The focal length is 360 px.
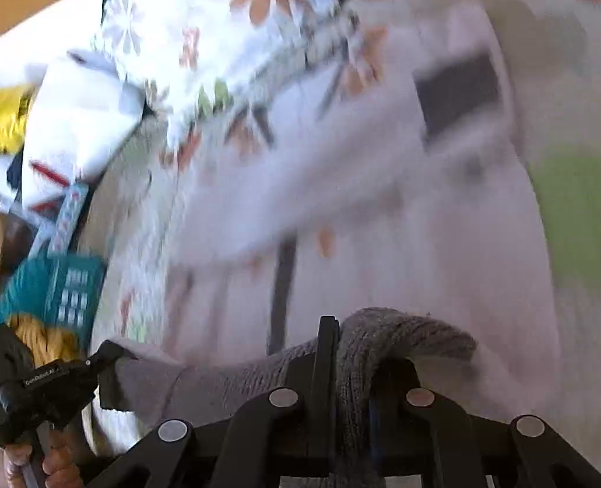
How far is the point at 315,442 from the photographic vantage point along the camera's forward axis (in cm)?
6.9

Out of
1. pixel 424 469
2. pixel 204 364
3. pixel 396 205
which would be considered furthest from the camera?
pixel 204 364

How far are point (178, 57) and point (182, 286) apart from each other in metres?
0.423

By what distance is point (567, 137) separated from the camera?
182 millimetres

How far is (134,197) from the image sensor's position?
781 mm

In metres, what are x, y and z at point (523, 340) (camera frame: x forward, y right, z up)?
(0.161, 0.118, -0.054)

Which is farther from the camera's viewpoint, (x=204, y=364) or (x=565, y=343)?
(x=204, y=364)

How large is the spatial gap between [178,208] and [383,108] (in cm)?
40.5

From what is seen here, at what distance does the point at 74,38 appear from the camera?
0.752 metres

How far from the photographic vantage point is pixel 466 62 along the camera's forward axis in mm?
261

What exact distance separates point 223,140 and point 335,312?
407mm

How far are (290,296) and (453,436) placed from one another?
24.6 centimetres

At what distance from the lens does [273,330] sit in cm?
30.2

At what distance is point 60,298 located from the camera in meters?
0.701

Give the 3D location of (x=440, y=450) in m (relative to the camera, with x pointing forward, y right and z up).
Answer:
(0.057, 0.026, -0.041)

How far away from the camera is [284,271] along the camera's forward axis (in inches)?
12.68

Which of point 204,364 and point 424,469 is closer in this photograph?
point 424,469
